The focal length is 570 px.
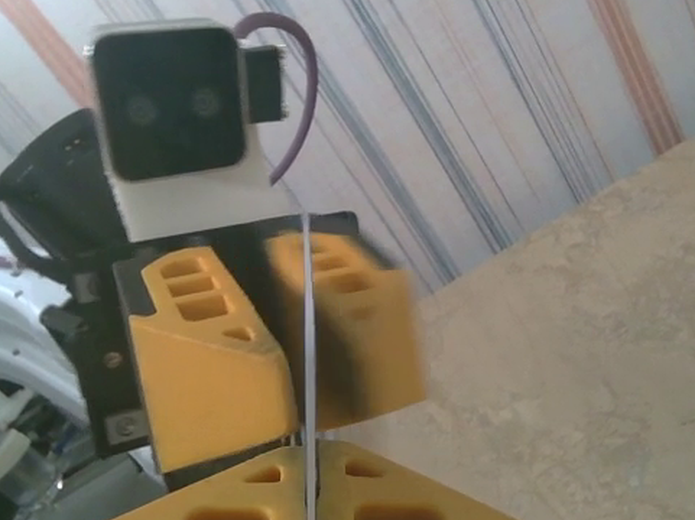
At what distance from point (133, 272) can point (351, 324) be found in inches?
2.40

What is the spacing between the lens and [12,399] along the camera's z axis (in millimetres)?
1214

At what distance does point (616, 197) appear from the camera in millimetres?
623

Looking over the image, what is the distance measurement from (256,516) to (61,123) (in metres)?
0.205

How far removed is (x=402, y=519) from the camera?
72mm

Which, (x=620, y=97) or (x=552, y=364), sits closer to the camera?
(x=552, y=364)

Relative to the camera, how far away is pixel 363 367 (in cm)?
11.2

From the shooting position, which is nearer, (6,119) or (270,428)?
(270,428)

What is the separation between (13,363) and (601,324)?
1.563 feet

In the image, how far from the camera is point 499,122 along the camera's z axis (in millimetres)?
675

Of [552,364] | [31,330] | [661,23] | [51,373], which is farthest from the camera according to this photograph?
[661,23]

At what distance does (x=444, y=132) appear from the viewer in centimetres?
67.4

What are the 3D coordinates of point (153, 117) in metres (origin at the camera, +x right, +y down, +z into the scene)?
(-0.057, -0.042, 0.164)

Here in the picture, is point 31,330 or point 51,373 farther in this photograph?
point 51,373

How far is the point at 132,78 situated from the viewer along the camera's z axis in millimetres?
158

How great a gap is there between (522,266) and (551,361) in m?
0.158

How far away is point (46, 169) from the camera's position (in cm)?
21.9

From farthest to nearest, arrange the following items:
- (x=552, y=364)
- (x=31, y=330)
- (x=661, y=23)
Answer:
(x=661, y=23) > (x=552, y=364) > (x=31, y=330)

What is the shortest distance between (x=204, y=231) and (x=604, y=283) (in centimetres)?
45.0

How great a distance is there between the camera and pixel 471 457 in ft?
1.484

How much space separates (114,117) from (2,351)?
1.146 ft

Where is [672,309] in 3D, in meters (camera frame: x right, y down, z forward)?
(0.253, 0.039, 0.457)

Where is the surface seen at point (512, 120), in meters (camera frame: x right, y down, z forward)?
(0.191, -0.162, 0.675)
